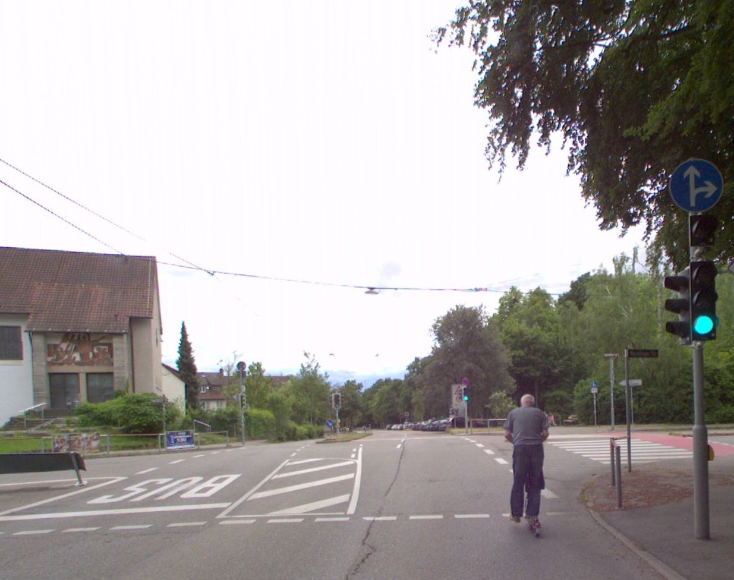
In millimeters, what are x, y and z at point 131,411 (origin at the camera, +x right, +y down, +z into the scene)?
(-12115, 6524, 32211)

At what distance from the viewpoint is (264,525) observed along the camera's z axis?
8.12 m

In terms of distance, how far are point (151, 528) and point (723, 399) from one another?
35966mm

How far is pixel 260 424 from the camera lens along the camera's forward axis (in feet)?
168

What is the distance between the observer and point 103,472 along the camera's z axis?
18.6 meters

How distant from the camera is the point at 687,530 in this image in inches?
237

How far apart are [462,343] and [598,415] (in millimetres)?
12434

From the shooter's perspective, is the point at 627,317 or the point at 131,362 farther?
the point at 131,362

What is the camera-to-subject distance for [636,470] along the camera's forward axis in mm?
12383

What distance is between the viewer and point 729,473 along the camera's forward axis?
10.8m

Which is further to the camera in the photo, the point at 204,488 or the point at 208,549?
the point at 204,488

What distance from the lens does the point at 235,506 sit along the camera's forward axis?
9938 millimetres

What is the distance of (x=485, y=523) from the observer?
7395 millimetres

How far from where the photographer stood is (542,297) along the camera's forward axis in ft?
240

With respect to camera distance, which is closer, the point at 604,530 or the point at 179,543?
the point at 604,530

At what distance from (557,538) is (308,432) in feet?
158

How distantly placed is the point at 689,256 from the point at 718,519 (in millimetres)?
3382

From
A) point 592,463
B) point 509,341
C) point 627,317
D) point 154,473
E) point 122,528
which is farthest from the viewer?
point 509,341

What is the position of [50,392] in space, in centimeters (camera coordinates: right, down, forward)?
(-1989, 687, 4043)

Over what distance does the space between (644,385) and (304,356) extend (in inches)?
1335

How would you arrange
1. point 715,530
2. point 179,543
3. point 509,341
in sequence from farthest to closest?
point 509,341
point 179,543
point 715,530

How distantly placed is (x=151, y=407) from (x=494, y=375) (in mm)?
25041

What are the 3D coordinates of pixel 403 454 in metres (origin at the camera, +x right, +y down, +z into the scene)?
(1.29, 5.55, 19.22)
